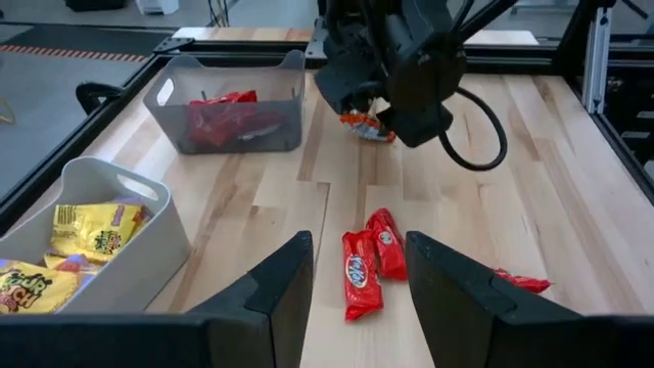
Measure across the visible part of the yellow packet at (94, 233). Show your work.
Physical span ≈ 5.4 cm
Endpoints: (92, 261), (98, 205)
Span in the image = sqrt((98 - 92)^2 + (261 - 205)^2) = 56 px
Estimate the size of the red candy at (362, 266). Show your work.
Physical span ≈ 8.1 cm
Endpoints: (361, 231), (364, 314)
Span in the image = sqrt((364 - 361)^2 + (314 - 231)^2) = 83 px
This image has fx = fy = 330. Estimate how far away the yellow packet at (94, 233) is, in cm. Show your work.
Depth = focal length * physical span / span in the image = 330 * 5.4 / 56 = 31.8 cm
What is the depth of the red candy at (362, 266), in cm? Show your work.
Depth = focal length * physical span / span in the image = 330 * 8.1 / 83 = 32.2 cm
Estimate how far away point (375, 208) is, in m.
0.378
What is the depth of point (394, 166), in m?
0.423
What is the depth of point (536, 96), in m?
0.518
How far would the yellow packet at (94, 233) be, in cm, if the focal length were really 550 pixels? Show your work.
Depth = focal length * physical span / span in the image = 550 * 5.4 / 56 = 53.0 cm
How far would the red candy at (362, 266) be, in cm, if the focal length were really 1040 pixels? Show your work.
Depth = focal length * physical span / span in the image = 1040 * 8.1 / 83 = 101.5 cm
